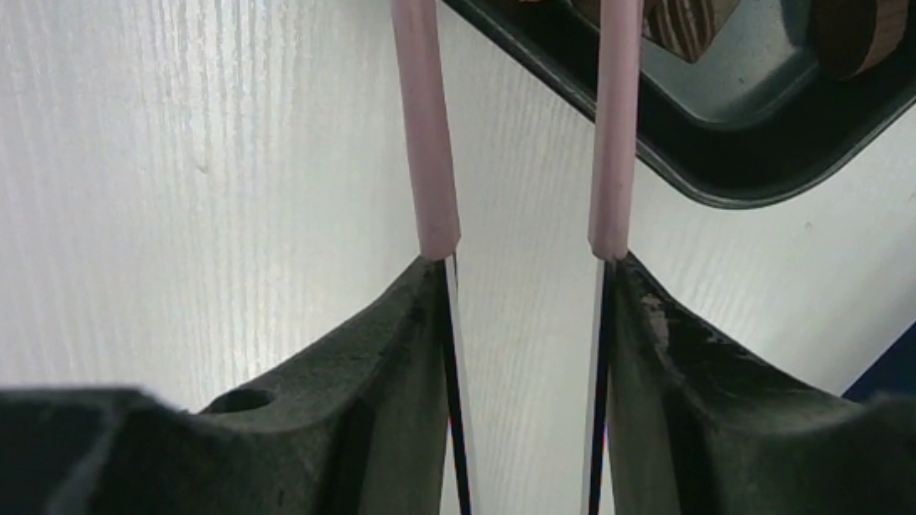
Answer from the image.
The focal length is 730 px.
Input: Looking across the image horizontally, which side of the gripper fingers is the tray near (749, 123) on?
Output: right
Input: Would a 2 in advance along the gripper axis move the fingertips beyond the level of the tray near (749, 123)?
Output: no
